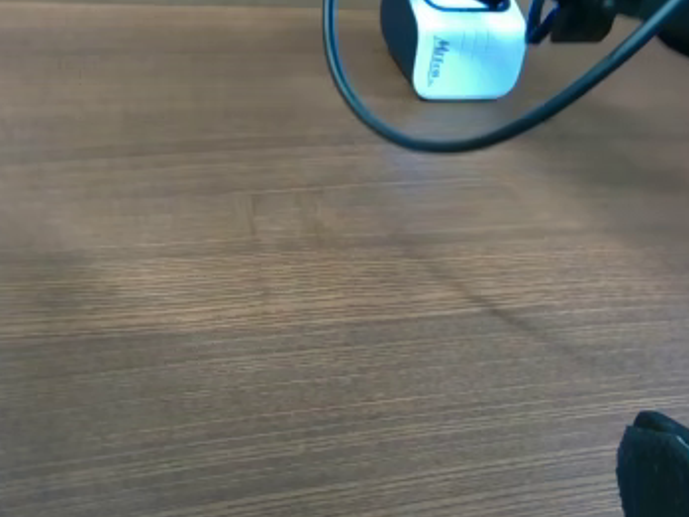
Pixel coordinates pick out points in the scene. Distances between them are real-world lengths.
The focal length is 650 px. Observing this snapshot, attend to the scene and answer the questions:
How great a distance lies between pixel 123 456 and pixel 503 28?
38.9cm

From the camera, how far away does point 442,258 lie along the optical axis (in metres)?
0.363

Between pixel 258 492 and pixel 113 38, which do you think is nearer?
pixel 258 492

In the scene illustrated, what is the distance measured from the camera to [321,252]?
0.352 meters

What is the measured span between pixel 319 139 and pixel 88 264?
18.2cm

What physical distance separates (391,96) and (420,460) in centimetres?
30.3

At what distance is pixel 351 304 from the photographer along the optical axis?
326 millimetres

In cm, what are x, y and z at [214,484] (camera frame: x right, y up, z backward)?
(-5.0, -8.6, -24.7)

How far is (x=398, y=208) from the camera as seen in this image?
1.282 feet

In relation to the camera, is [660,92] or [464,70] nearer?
[464,70]

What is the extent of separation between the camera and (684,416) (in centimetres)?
30.8

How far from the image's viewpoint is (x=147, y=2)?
0.554 metres

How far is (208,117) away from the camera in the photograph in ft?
1.416

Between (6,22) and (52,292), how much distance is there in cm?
31.0

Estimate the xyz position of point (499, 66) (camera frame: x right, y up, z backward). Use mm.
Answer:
(116, 145, -487)

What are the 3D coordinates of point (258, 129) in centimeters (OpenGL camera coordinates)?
(-5.9, 8.8, -43.0)

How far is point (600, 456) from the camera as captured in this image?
0.285m

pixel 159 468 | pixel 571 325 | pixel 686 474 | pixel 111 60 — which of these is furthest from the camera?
pixel 111 60

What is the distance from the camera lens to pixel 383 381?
0.969 ft

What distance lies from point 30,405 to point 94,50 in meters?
0.320

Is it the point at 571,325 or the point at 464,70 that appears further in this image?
the point at 464,70

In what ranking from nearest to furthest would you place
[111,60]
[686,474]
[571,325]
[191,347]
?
1. [686,474]
2. [191,347]
3. [571,325]
4. [111,60]

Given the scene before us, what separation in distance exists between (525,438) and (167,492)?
5.92 inches
